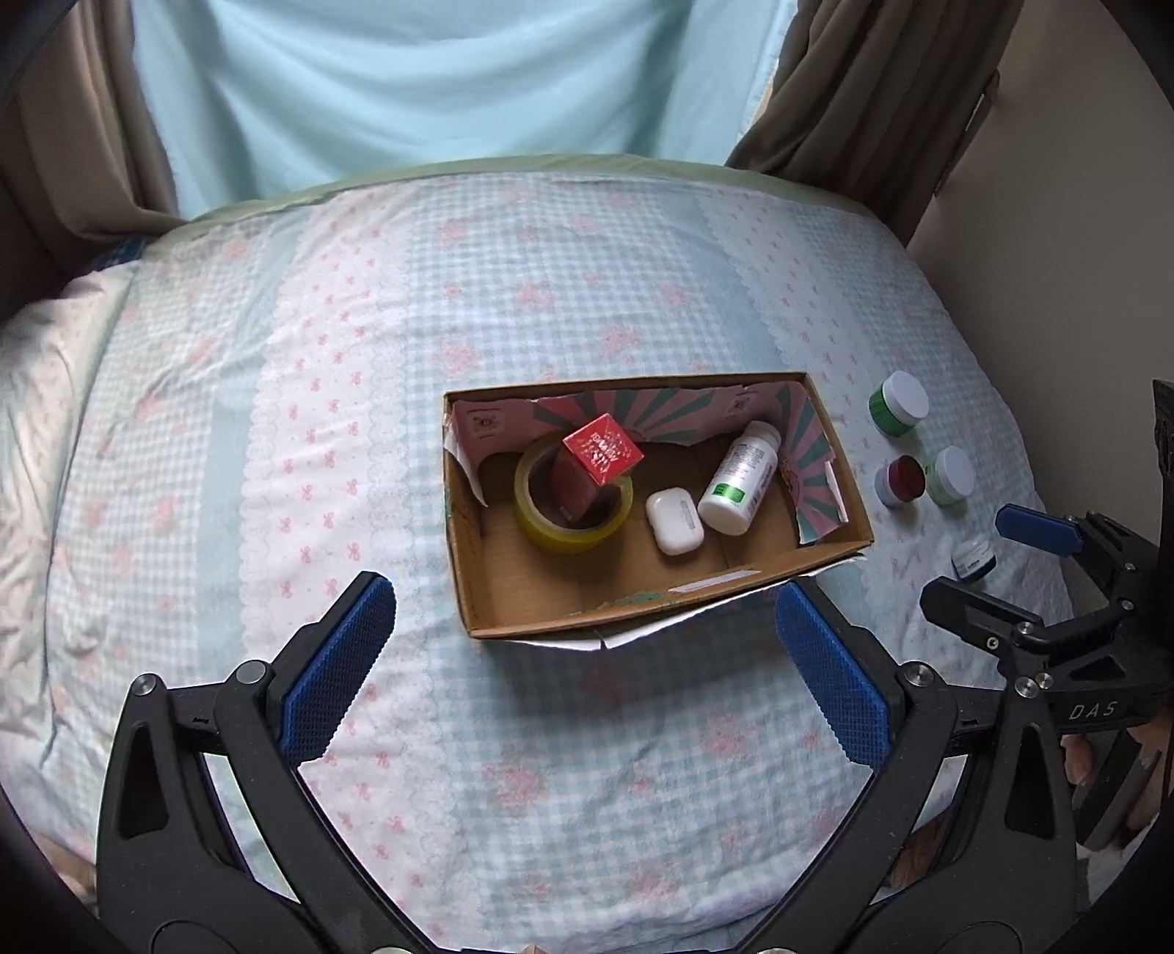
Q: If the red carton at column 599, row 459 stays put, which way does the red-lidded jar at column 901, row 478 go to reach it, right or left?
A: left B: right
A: A
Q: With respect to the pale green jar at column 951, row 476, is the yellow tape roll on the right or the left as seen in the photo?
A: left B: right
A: A
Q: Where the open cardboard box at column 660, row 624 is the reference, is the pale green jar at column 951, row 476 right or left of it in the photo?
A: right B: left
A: A
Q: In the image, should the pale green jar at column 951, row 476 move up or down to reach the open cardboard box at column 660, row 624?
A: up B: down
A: B
